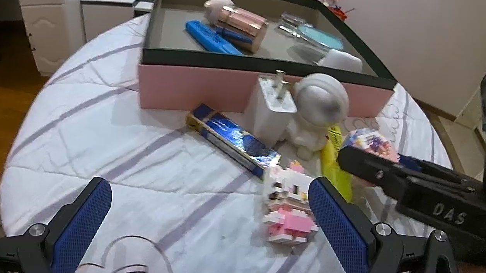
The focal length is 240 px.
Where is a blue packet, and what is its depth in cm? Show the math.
Location: (233, 140)
Edge pixels: (223, 151), (241, 127)
Size in pixels = √((241 - 223)² + (151 - 127)²) = 30 px
True size ≈ 2.3 cm
Distance = focal length · true size / size in pixels = 240 · 2.3 / 30 = 18.4 cm
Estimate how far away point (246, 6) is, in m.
0.363
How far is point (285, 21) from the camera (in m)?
0.340
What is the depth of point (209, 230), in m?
0.136
